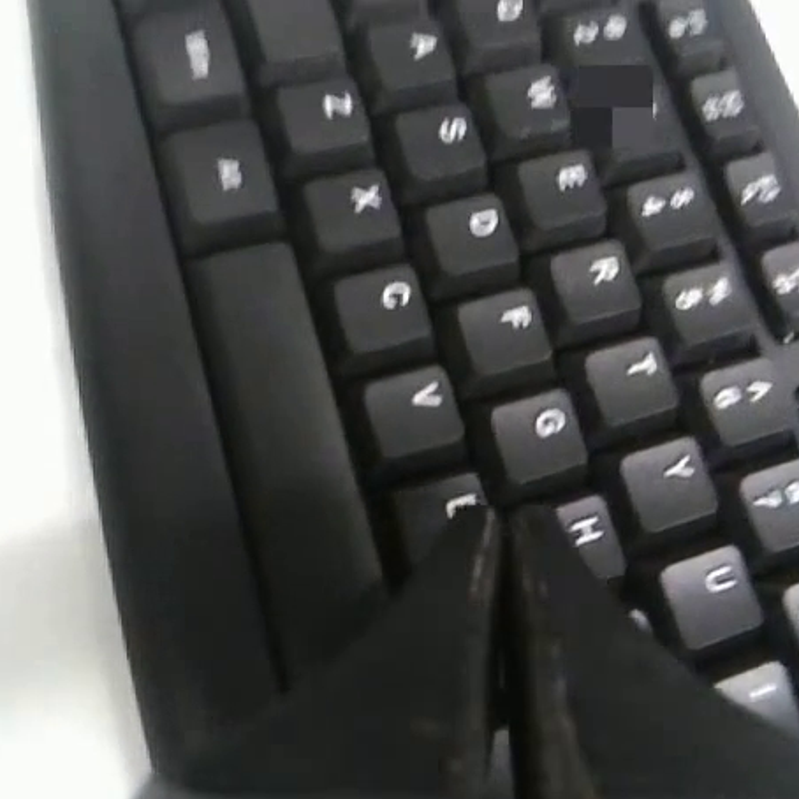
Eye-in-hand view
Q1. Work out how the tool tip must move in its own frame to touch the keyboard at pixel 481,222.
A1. 3 mm to the left, then 44 mm up, then 54 mm forward

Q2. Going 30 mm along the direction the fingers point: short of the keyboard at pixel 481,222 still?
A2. yes

